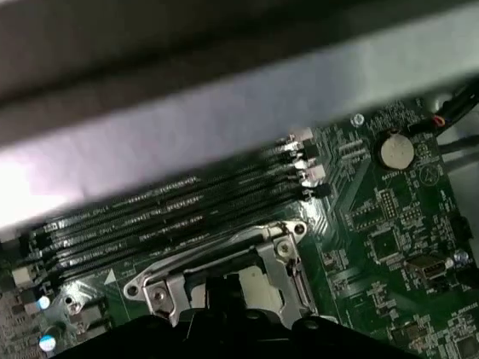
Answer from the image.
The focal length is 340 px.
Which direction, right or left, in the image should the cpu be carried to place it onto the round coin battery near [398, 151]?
right
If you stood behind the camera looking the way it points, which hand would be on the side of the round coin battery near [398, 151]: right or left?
right
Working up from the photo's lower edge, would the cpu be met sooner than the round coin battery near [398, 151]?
yes
